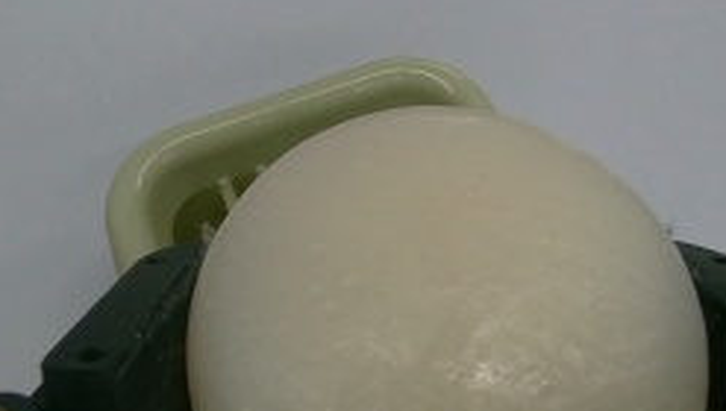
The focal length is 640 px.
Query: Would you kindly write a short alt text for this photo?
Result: A smooth, rounded cream-coloured object fills the foreground, with a pale green dish partly hidden behind it on a light grey surface.
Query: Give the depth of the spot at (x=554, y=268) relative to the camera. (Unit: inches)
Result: 2.8 in
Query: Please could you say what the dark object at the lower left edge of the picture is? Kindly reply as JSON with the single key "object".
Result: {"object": "gripper jaw"}
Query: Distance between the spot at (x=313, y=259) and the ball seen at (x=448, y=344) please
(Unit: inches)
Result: 0.7 in
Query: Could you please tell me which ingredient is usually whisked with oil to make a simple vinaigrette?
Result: Vinegar
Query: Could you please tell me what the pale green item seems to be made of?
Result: It seems to be made of smooth, glossy plastic.
